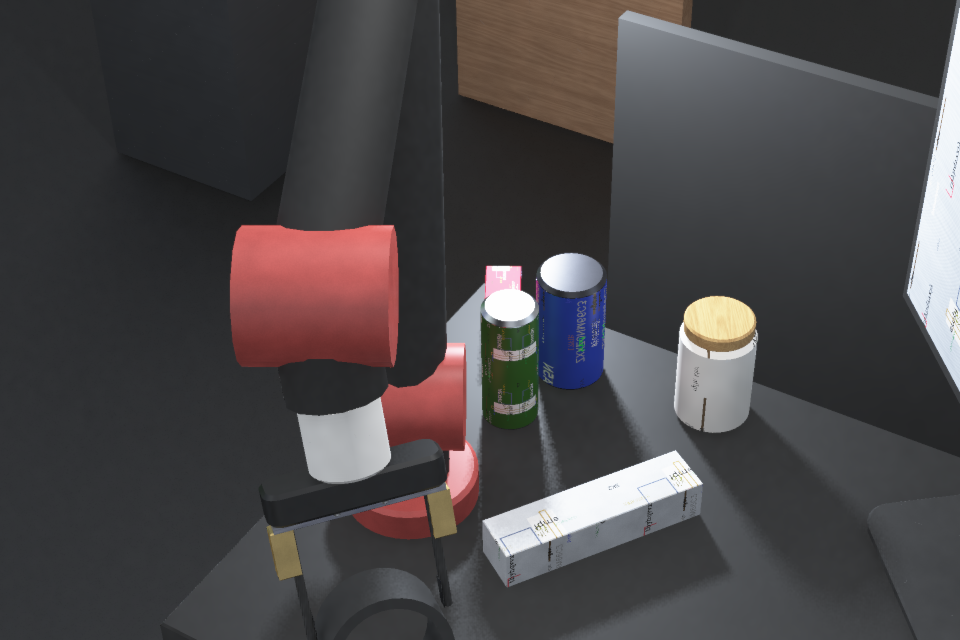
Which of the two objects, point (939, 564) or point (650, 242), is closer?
point (939, 564)

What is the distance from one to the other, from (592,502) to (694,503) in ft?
0.315

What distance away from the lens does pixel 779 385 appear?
2106 millimetres

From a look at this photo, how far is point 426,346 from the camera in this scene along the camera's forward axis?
144.7cm

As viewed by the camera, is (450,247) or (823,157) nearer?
(823,157)

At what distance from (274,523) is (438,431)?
12.33 inches

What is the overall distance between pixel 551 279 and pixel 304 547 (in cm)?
33.5

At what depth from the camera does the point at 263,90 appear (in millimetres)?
3038

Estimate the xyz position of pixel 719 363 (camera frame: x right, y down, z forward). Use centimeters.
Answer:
(21.6, 3.9, 157.1)

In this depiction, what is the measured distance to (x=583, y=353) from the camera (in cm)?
165.0

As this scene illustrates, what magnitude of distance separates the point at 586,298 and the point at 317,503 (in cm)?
50.0

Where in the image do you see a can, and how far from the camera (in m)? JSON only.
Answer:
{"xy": [510, 359], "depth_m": 1.579}

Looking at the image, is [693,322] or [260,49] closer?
[693,322]

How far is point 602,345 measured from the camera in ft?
5.471

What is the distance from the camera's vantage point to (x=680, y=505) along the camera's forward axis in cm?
153.3

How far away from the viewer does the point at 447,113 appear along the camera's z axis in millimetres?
3335

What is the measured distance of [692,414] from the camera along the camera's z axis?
1.621 metres

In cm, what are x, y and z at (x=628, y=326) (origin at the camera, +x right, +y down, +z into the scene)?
(18.6, 0.8, 218.4)
